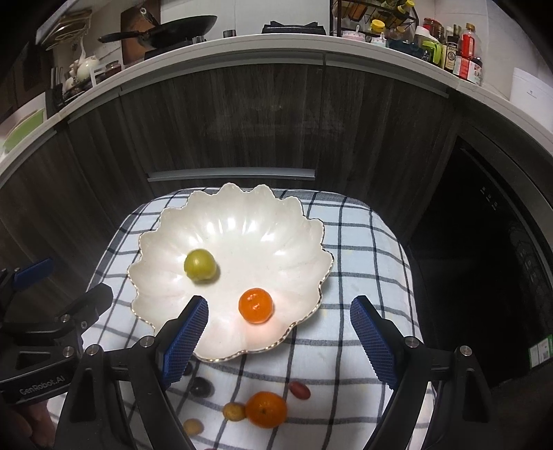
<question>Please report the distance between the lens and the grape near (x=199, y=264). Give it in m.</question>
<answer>0.277 metres</answer>
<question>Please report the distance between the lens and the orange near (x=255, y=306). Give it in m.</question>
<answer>0.250 metres</answer>
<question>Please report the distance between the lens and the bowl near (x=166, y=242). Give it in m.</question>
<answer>0.321 metres</answer>
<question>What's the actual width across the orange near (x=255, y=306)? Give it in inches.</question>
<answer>1.8 inches</answer>
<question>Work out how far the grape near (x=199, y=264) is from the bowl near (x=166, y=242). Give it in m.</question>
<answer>0.095 metres</answer>
